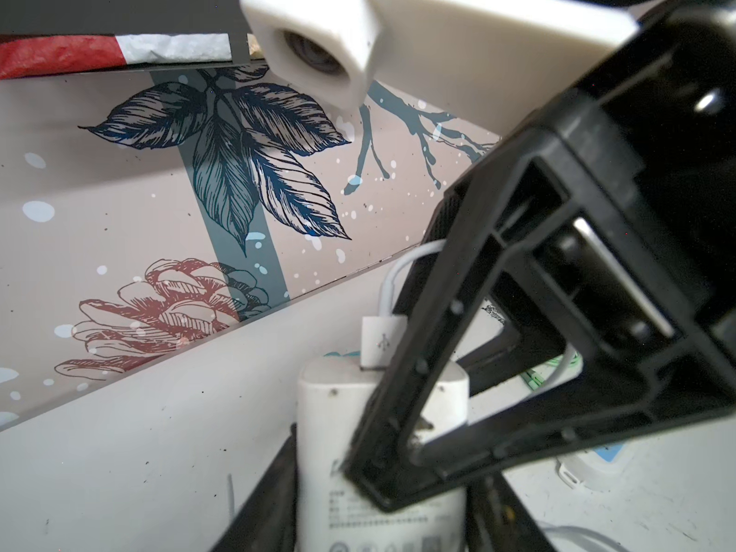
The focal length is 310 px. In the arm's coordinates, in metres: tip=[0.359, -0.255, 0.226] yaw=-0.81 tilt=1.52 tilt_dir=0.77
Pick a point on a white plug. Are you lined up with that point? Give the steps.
White plug: at (381, 340)
Spot straight below the gripper: (380, 447)
Offset right in the image ≈ 0.002 m
Offset up in the image ≈ 0.008 m
Image right, in the arm's axes = (cos(yaw), sin(yaw)) = (cos(-0.81), sin(-0.81)) = (0.689, -0.724)
Image up, in the arm's axes = (-sin(yaw), cos(yaw)) = (0.724, 0.689)
Move = offset right × image right + offset up × image up = 0.002 × (0.689, -0.724) + 0.008 × (0.724, 0.689) = (0.007, 0.004) m
Goal = tip + move = (0.359, -0.255) + (0.007, 0.004) = (0.366, -0.251) m
Distance to move = √(0.007² + 0.004²) = 0.008 m
Lined up (within 0.02 m)? 0.008 < 0.02, so yes
